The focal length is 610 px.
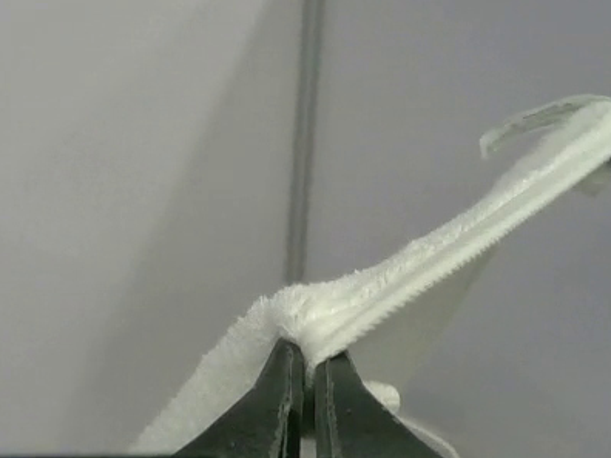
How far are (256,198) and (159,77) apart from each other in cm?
26.6

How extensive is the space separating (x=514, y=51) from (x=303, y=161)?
38.5 centimetres

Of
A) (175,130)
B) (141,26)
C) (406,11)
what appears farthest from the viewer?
(406,11)

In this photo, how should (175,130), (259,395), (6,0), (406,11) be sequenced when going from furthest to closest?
(406,11)
(175,130)
(6,0)
(259,395)

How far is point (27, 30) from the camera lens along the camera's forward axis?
653 millimetres

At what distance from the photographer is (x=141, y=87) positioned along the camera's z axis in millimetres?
773

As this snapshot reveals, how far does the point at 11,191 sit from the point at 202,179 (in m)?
0.28

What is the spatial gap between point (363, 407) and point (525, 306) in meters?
0.85

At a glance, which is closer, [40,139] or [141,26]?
[40,139]

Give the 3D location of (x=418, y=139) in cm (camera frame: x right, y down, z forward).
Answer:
(17.6, -13.8, 94.7)

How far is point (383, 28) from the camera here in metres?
0.95

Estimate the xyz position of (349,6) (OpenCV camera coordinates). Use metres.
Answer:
(0.070, -0.349, 0.977)

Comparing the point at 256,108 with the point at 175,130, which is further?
the point at 256,108

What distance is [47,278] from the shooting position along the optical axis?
73.0 centimetres

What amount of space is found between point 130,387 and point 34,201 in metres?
0.32

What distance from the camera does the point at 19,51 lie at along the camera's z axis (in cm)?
65.0

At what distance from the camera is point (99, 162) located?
2.464 feet

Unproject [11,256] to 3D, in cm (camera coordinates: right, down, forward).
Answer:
(-33.4, 3.2, 69.0)

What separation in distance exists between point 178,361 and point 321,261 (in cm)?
32.6

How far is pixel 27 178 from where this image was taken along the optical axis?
2.245 feet

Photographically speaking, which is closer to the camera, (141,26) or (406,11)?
(141,26)

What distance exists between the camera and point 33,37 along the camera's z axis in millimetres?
659

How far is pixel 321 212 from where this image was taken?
1.09 metres
